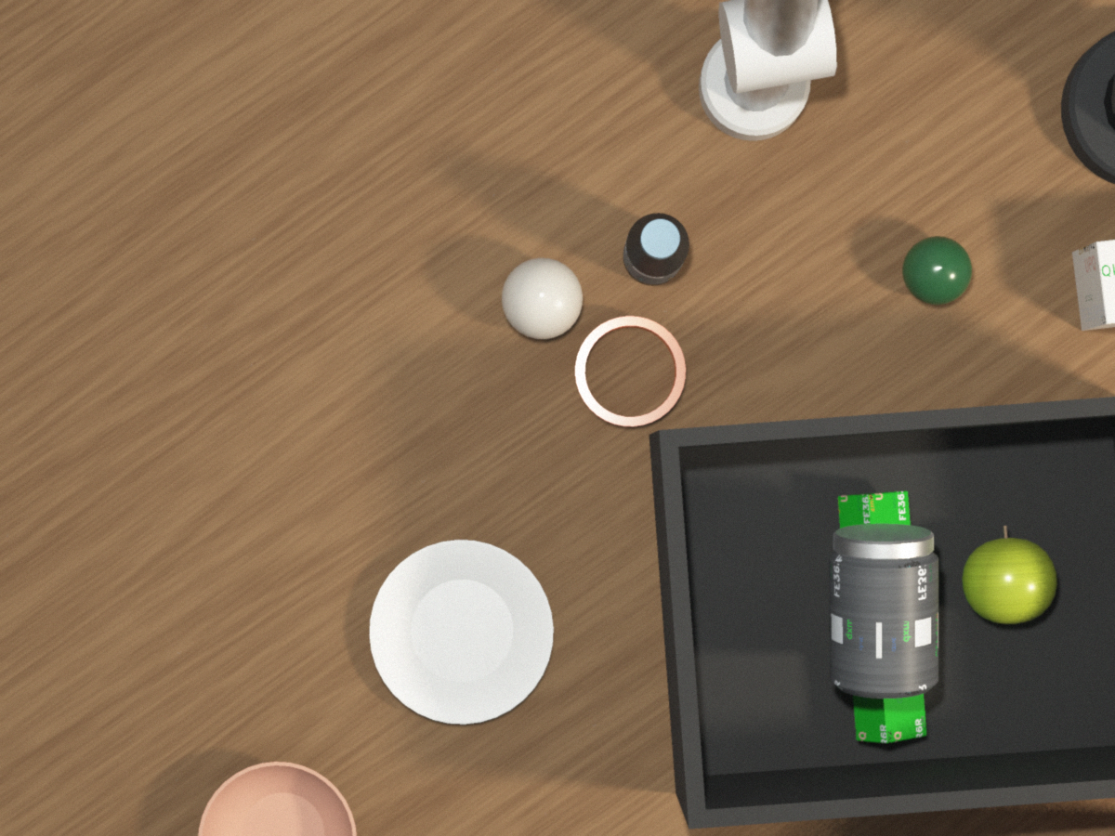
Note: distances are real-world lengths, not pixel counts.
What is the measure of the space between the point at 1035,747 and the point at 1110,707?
0.233 feet

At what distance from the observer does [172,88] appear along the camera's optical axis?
5.599 feet

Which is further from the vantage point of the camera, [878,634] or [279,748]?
[279,748]

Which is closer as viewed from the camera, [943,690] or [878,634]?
[878,634]

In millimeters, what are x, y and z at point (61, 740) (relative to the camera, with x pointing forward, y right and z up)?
(1691, -413, -269)

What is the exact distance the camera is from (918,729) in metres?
1.656

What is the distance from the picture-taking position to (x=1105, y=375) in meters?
1.700

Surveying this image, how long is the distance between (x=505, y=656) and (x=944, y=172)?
1.796 ft

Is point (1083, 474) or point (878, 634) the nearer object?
point (878, 634)

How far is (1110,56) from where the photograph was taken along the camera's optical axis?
1.672 m

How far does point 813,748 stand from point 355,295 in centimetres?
53.7

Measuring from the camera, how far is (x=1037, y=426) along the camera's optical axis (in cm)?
169.6

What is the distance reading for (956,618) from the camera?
5.549ft

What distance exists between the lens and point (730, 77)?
1.529 meters

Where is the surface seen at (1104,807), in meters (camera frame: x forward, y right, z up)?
(1.690, 0.455, -0.325)

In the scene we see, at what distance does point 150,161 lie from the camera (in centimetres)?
170.5

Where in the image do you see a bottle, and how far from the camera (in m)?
(655, 249), 1.575 m

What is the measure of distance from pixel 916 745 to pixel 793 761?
0.104 meters
